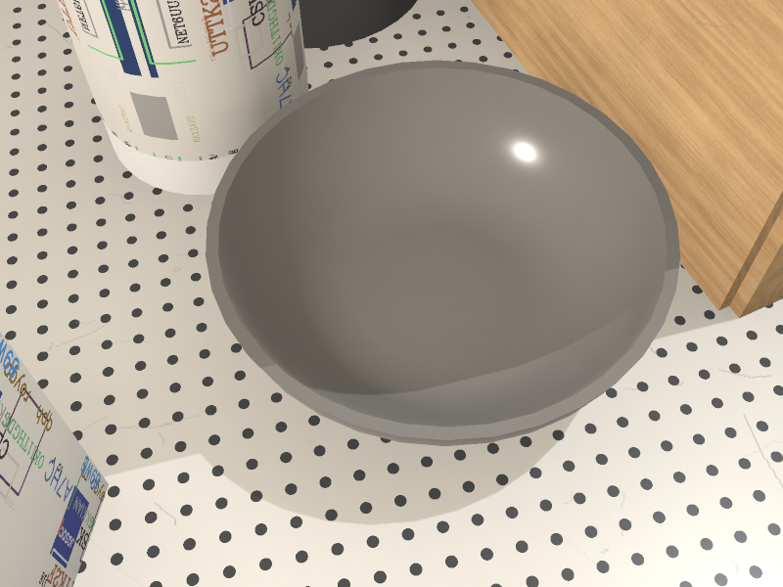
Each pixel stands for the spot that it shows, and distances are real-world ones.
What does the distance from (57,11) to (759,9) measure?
23.2cm

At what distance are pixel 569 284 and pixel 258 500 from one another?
9.7 cm

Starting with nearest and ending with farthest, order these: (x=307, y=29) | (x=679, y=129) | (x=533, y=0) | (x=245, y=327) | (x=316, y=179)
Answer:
(x=245, y=327)
(x=679, y=129)
(x=316, y=179)
(x=533, y=0)
(x=307, y=29)

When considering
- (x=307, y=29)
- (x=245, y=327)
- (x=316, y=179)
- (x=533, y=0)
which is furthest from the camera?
(x=307, y=29)

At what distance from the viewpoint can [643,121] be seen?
247 millimetres

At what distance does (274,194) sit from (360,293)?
0.04 metres

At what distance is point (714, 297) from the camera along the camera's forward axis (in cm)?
24.7

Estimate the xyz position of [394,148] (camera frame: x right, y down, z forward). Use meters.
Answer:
(0.001, -0.041, 0.262)

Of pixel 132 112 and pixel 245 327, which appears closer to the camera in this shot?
pixel 245 327

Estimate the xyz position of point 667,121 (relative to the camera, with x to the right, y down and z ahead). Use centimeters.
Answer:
(7.1, -4.4, 23.7)

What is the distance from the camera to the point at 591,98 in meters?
0.27

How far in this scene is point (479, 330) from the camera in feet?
0.79

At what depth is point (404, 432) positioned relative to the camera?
192 millimetres

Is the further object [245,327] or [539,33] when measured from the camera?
[539,33]

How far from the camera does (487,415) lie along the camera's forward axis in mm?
218

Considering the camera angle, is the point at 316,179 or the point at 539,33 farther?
the point at 539,33

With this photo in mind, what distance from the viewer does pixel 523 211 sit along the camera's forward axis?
258 mm

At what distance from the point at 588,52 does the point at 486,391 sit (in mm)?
102

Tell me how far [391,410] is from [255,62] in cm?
9.7

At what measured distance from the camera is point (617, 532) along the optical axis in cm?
21.4

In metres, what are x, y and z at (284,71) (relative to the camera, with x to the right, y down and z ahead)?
(-0.029, -0.061, 0.253)

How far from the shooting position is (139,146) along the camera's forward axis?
10.19 inches
